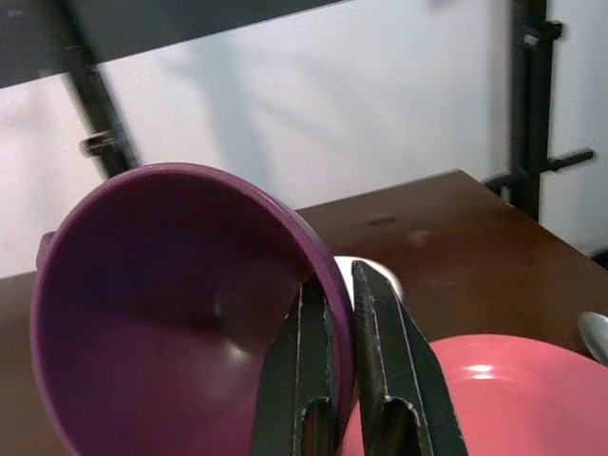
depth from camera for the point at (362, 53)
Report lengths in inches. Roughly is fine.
34 inches
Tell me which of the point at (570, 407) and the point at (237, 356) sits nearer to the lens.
the point at (237, 356)
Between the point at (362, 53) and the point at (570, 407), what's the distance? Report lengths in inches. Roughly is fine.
31 inches
